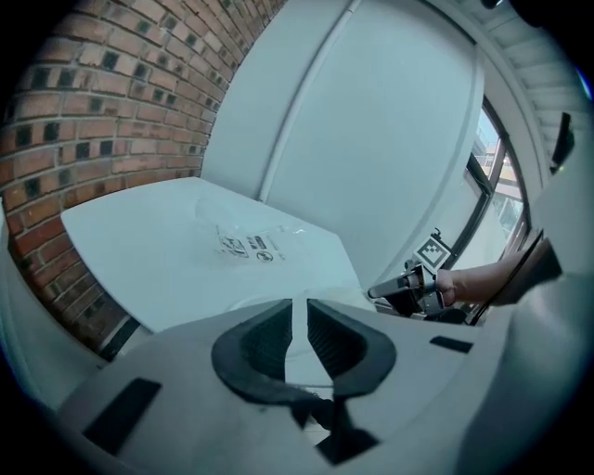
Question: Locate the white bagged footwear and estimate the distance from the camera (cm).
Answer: I can't see the white bagged footwear here.

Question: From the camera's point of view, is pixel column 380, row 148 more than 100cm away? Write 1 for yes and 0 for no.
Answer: 0

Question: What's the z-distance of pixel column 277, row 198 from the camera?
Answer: 71.2cm

